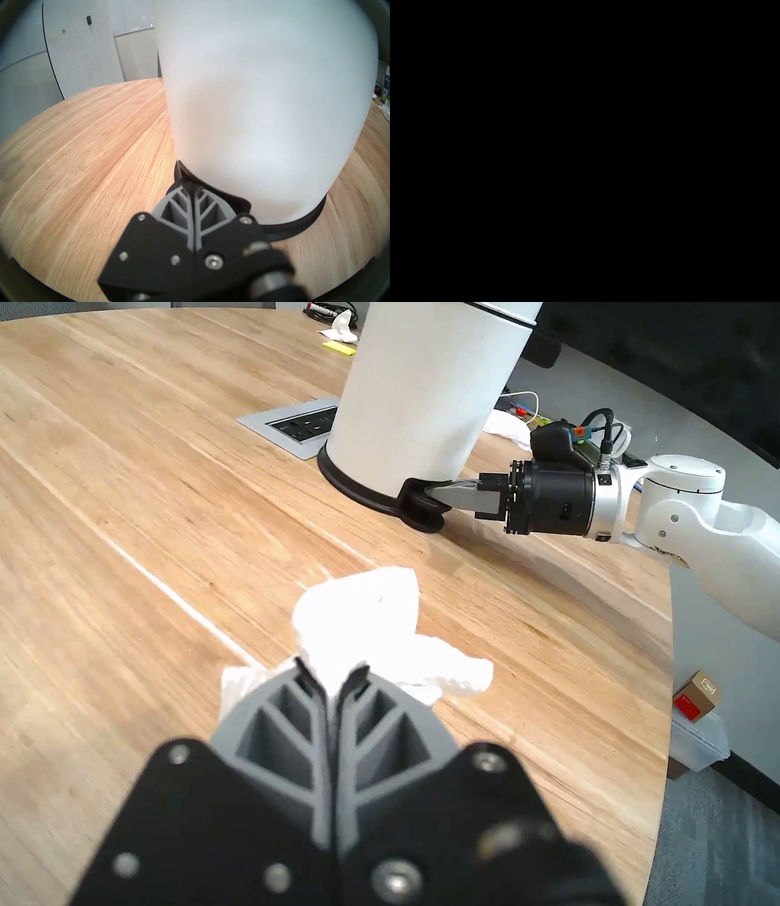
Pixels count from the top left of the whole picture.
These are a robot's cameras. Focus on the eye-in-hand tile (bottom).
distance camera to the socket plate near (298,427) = 22.8 inches.
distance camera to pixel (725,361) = 34.8 inches.
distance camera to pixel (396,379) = 16.2 inches.
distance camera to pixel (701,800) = 57.9 inches.
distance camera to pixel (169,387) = 20.9 inches.
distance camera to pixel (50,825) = 7.0 inches.
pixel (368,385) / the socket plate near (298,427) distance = 7.3 inches.
